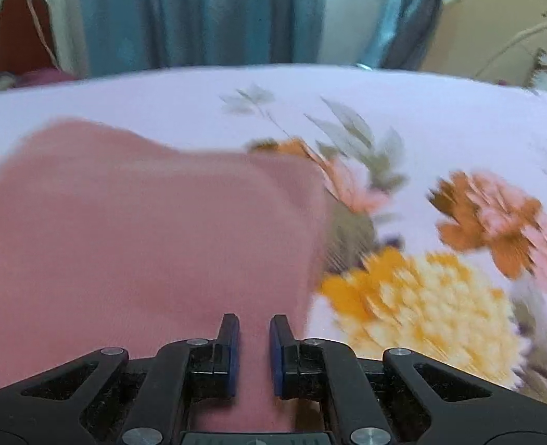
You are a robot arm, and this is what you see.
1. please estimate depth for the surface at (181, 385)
The surface at (181, 385) sits about 7.3 cm away.
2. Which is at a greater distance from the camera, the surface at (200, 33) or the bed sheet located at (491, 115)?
Farther: the surface at (200, 33)
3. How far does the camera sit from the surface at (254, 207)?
The depth is 19.5 cm.
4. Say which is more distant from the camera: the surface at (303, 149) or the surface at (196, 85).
The surface at (196, 85) is the farther one.
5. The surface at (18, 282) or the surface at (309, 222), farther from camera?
The farther one is the surface at (309, 222).
